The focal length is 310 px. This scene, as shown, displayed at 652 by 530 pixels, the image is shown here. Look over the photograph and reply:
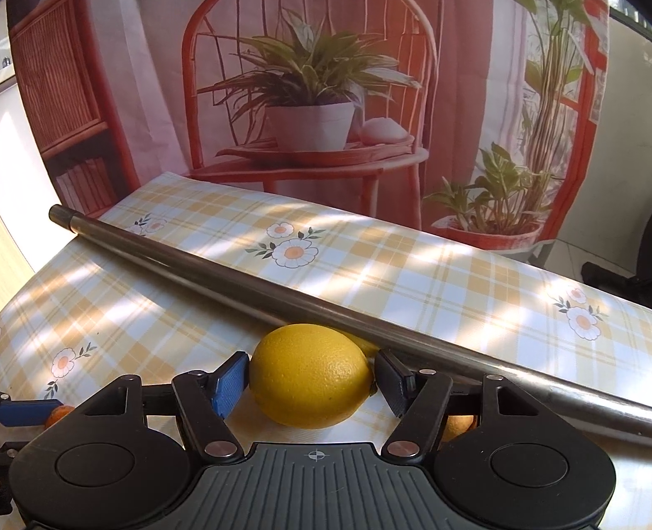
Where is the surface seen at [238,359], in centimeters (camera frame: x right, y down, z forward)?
(-3.6, 3.9, 12.1)

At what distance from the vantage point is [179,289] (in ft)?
0.773

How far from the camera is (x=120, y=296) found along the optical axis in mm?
233

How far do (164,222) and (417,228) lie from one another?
19.13 inches

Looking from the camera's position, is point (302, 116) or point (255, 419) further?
point (302, 116)

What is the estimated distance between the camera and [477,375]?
144mm

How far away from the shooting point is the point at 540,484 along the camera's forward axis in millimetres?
36

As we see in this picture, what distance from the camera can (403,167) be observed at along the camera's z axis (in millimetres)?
531

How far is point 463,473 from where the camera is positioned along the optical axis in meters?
0.045

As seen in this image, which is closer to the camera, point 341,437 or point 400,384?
point 400,384

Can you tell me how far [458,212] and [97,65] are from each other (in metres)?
0.739

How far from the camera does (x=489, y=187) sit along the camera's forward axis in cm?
58.2

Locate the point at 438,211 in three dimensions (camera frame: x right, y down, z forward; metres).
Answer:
(0.236, -0.115, 0.616)

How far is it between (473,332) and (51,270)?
0.449 meters

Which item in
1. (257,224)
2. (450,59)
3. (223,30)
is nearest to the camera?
(257,224)

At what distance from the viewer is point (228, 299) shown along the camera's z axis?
206 mm

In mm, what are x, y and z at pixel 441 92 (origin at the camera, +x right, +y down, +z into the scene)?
(198, -296, 442)

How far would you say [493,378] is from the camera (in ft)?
0.268

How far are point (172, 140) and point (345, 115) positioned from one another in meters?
0.283

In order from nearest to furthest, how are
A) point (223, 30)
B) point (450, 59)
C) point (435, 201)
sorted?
point (223, 30) → point (450, 59) → point (435, 201)

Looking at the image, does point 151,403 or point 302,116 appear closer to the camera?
point 151,403

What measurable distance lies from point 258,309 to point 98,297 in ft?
0.566

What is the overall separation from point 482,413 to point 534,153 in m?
0.679
